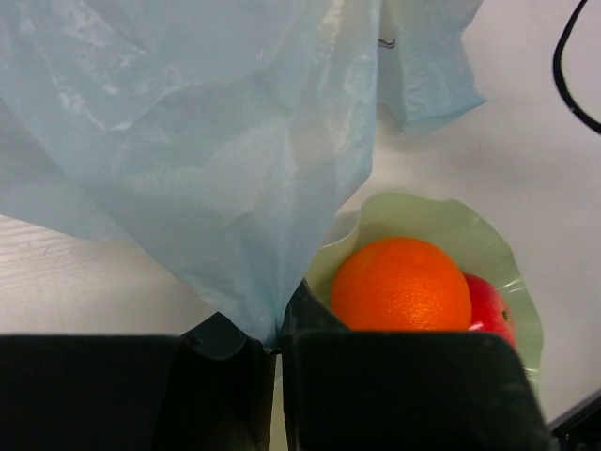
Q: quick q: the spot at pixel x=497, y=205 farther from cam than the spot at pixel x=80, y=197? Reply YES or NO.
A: YES.
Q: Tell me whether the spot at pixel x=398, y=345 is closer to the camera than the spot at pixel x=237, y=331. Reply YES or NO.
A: YES.
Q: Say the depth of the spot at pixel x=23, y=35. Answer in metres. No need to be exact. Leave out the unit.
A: 0.20
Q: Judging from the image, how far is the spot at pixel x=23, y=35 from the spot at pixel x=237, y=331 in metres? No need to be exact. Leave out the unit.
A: 0.22
